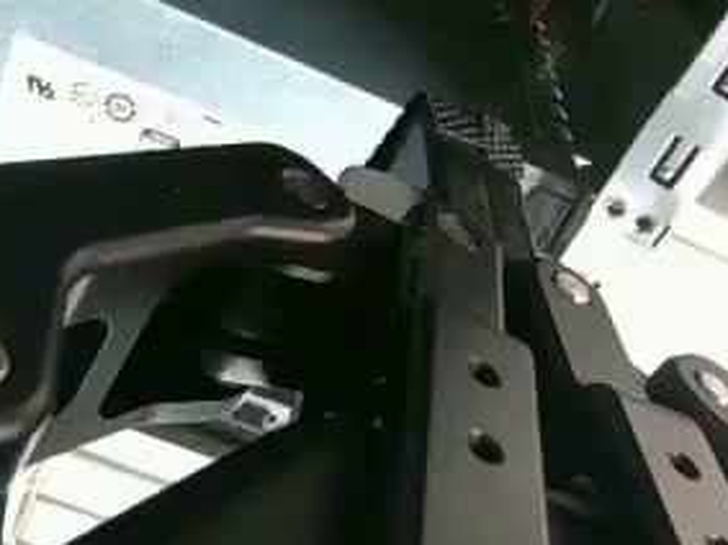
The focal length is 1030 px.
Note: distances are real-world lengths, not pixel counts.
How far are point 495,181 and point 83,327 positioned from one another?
69 mm

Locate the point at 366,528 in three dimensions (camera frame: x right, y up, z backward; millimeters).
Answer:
(0, -20, -81)

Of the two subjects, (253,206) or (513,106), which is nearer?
(253,206)

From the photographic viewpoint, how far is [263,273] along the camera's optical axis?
107mm

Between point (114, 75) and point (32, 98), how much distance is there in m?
0.019

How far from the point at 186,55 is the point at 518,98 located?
3.14 inches

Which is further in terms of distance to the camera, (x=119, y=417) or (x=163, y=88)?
(x=163, y=88)

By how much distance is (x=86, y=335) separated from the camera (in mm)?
96

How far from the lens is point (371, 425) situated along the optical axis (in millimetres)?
94

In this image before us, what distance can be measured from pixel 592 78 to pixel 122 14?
106mm

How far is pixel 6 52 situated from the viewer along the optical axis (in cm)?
21.2

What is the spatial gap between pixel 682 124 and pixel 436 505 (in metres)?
0.142

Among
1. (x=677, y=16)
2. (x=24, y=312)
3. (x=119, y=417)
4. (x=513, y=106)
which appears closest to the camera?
(x=24, y=312)

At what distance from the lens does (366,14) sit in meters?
0.245

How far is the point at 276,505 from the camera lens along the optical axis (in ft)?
0.263

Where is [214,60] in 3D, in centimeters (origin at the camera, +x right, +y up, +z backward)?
(-3.1, 4.4, -21.0)

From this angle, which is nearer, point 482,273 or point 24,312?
point 24,312

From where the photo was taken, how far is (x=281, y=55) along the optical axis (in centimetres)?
20.9

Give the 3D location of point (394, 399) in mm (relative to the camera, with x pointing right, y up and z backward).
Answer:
(3, -11, -92)

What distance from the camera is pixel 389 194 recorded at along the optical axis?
0.437ft

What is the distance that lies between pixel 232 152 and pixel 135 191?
0.056ft

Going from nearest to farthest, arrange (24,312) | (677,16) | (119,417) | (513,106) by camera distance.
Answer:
(24,312) → (119,417) → (677,16) → (513,106)

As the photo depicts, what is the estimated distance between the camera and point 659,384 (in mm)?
118
